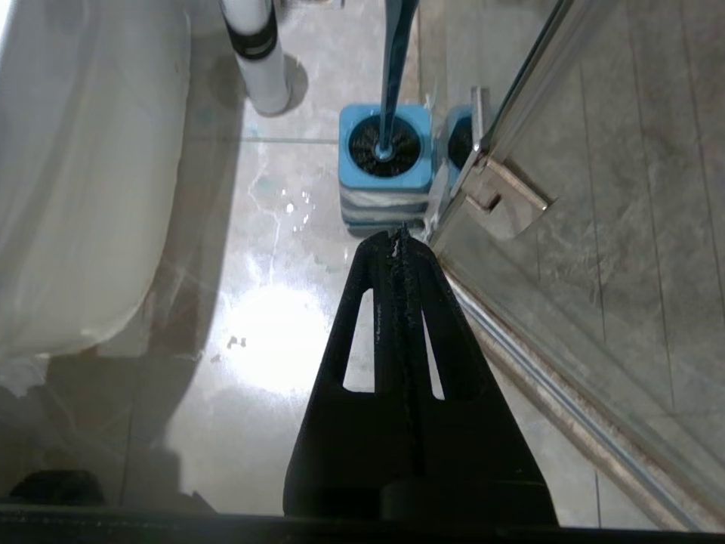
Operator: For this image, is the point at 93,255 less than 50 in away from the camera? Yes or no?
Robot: Yes
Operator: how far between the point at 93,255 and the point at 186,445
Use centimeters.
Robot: I'd say 25.6 cm.
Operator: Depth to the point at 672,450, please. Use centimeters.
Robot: Around 54.7 cm.
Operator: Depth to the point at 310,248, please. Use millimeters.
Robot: Depth: 654 mm.
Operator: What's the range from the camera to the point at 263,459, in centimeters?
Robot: Roughly 58.3 cm from the viewpoint.
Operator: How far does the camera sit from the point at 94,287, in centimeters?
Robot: Roughly 50.4 cm from the viewpoint.
